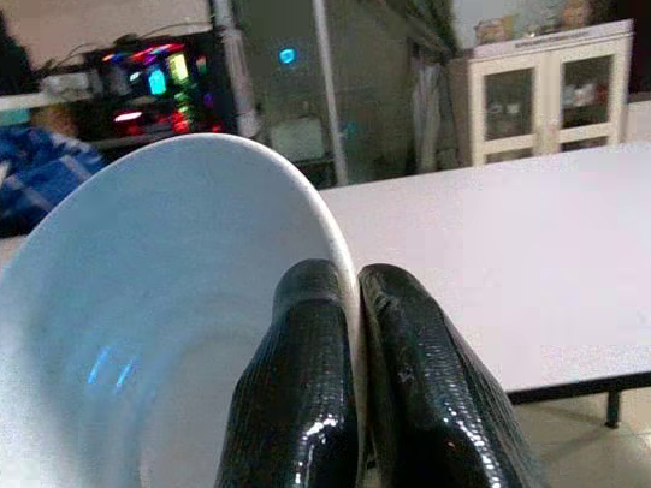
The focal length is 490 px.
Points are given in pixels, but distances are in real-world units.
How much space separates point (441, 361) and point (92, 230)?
129 millimetres

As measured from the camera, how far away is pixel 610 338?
0.37 m

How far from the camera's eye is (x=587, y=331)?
382mm

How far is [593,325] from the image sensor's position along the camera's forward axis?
38.9cm

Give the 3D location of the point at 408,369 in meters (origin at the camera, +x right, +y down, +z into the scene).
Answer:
(0.011, 0.016, 0.064)

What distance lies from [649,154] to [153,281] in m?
1.01

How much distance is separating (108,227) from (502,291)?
15.42 inches

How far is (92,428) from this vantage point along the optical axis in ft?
0.50

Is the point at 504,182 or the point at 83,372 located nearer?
the point at 83,372

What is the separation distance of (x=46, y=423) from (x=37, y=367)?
0.058 feet

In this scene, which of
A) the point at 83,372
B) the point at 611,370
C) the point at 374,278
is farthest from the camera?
the point at 611,370

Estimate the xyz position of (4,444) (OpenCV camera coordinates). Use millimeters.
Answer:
(-96, 60, 143)

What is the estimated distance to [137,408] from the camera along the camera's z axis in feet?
0.52

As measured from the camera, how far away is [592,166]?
2.932 feet

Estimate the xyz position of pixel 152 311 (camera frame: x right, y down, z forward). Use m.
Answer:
(-0.058, 0.023, 0.161)

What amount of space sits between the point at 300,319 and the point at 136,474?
0.11m

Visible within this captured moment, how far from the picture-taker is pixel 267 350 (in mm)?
68

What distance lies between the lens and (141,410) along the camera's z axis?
6.18 inches

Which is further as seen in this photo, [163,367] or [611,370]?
[611,370]

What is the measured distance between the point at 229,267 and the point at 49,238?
2.32 inches

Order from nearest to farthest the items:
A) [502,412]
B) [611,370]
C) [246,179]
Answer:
[502,412] < [246,179] < [611,370]

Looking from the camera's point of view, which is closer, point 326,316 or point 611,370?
point 326,316

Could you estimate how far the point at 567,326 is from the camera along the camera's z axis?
39.3 cm
